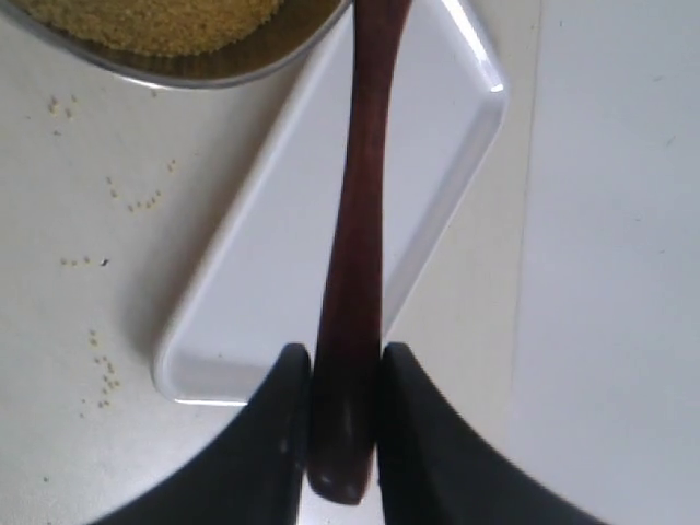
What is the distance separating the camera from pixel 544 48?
418 millimetres

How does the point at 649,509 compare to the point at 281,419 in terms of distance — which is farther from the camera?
the point at 649,509

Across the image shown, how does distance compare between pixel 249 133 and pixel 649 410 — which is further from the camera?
pixel 649 410

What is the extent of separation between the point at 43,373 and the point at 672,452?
610 mm

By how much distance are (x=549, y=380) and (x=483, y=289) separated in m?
0.21

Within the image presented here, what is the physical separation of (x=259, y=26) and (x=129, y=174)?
0.08 meters

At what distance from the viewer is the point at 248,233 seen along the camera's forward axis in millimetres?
266

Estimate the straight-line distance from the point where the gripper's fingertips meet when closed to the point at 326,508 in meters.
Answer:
0.38

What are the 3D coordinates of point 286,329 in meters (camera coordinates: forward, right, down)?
(0.318, -0.037, 0.053)

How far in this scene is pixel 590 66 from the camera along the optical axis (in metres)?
0.40

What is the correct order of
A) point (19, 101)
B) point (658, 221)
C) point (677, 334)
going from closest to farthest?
point (19, 101)
point (658, 221)
point (677, 334)

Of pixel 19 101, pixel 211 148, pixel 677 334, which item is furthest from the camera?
pixel 677 334

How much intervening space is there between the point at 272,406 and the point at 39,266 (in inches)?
5.87

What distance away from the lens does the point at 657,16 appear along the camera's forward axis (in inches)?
13.60

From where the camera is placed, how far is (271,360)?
0.32m

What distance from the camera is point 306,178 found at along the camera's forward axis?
282 millimetres

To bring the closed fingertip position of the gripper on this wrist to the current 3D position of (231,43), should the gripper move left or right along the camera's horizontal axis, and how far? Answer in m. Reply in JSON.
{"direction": "left", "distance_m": 0.035}

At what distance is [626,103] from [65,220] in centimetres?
37.5

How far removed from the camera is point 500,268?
21.36 inches

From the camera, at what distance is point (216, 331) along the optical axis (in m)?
0.28

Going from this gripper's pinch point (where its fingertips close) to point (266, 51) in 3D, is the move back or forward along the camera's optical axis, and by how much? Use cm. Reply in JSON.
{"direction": "forward", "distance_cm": 4.4}

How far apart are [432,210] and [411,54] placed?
122 mm

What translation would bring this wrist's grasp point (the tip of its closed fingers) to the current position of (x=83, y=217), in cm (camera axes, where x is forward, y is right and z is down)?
(8.2, -9.8, -4.0)

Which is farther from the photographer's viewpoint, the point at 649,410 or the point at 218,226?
the point at 649,410

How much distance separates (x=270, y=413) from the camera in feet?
0.28

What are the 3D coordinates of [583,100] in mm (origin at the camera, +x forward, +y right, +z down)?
(419, 181, -108)

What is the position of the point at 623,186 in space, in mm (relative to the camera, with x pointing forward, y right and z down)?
(437, 222, -43)
